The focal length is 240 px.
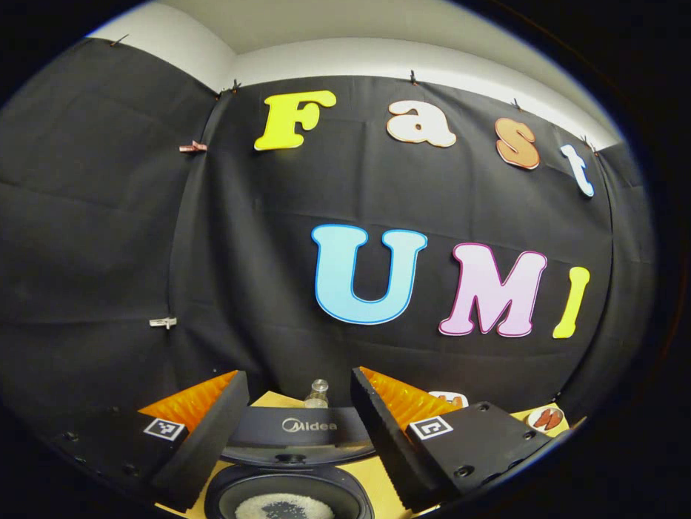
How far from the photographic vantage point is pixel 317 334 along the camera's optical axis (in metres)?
0.677

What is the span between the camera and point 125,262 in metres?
0.487

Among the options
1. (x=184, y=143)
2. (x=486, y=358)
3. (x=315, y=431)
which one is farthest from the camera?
(x=184, y=143)

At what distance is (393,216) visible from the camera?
68.3 centimetres

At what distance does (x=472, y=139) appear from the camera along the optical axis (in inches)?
24.96

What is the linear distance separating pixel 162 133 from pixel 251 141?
355mm

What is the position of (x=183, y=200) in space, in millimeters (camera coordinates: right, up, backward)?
(-591, 258, -706)

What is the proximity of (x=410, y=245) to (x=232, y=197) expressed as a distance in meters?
0.618

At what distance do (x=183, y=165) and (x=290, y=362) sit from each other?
89.6cm

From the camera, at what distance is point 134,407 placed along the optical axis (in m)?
0.414

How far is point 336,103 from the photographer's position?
71.9 cm

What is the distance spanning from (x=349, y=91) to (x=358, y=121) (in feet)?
0.644

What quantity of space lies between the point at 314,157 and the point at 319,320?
23.62 inches

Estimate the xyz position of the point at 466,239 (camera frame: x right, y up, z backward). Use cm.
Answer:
(35.8, 6.4, -63.2)

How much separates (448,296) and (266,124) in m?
0.929

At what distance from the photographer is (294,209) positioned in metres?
0.740

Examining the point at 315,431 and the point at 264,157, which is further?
the point at 264,157

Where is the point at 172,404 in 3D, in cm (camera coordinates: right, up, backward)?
(-7.8, -8.1, -7.1)

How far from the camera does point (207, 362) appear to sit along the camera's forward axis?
0.700 m

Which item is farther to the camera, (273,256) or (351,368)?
(273,256)

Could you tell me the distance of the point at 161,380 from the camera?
0.570 meters

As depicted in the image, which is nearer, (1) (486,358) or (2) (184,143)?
(1) (486,358)

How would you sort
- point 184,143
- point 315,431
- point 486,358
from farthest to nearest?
point 184,143 → point 486,358 → point 315,431
